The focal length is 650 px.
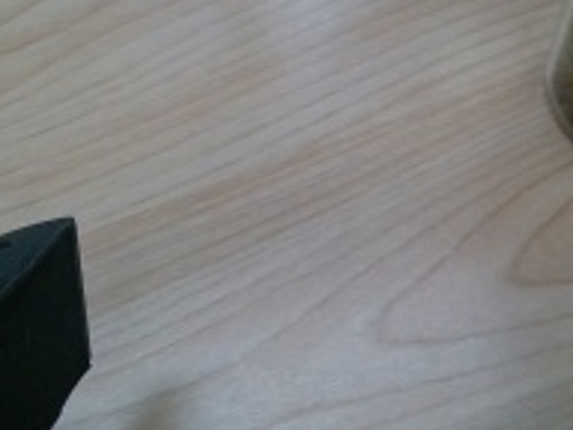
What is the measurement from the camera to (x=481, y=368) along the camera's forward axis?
0.112m

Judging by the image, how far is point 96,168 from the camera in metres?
0.143

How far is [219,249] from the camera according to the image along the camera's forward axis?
0.130m

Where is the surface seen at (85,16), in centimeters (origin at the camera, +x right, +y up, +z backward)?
(-5.3, 5.2, -17.1)

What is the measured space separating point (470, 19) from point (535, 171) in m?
0.049

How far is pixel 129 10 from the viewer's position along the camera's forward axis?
0.562ft

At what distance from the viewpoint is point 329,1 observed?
6.61 inches

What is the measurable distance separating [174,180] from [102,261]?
2.3cm

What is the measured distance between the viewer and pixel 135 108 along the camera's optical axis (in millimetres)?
152

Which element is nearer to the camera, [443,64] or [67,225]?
[67,225]

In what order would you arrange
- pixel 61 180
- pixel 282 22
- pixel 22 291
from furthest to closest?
pixel 282 22
pixel 61 180
pixel 22 291

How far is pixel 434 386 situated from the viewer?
111 millimetres

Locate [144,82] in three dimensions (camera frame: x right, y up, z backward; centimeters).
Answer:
(-3.4, 3.2, -15.6)

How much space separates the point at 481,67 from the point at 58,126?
0.100 meters

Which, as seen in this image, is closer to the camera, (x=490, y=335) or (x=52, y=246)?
(x=52, y=246)

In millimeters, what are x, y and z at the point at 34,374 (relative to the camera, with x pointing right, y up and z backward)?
(-30, -19, -79)

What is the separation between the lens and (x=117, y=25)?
0.552ft

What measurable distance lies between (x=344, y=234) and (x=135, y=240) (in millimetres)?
42

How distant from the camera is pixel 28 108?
0.507 ft

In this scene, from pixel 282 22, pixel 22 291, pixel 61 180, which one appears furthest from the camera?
pixel 282 22

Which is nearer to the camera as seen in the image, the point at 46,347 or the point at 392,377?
the point at 46,347

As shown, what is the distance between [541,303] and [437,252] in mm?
21

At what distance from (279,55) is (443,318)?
0.077 m
